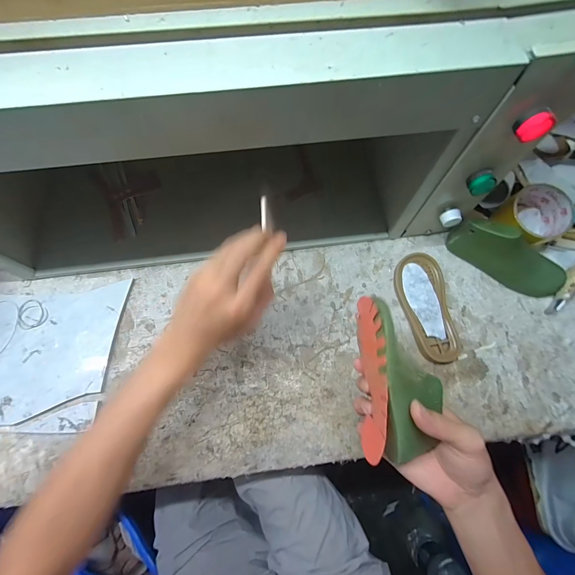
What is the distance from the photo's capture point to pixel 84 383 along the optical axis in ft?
1.27

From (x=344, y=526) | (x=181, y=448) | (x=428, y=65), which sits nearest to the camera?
(x=428, y=65)

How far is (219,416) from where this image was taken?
38.3cm

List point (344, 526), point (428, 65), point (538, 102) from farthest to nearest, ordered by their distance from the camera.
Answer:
point (344, 526) → point (538, 102) → point (428, 65)

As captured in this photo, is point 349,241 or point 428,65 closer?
point 428,65

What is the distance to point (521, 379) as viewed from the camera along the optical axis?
0.39m

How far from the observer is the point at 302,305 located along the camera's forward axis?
17.18 inches

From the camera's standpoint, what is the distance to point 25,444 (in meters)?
0.37

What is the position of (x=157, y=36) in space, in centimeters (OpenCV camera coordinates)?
(-10.0, -19.2, 22.7)

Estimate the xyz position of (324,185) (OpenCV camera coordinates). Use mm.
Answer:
(61, -167, 485)

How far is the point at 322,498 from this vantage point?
42.9 cm

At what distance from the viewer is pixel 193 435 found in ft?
1.23

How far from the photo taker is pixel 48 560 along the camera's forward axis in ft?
0.75

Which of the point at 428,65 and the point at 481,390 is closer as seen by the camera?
the point at 428,65

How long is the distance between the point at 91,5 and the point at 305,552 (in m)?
0.60

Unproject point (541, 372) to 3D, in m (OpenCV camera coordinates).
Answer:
(0.339, 0.114, 0.395)

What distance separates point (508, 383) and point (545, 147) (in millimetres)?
358

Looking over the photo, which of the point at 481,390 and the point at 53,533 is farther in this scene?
the point at 481,390

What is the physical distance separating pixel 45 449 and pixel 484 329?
1.956ft

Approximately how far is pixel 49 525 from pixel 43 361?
0.23m

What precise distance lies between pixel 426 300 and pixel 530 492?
572 mm

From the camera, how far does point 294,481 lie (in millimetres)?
419

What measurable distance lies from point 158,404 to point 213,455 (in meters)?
0.13
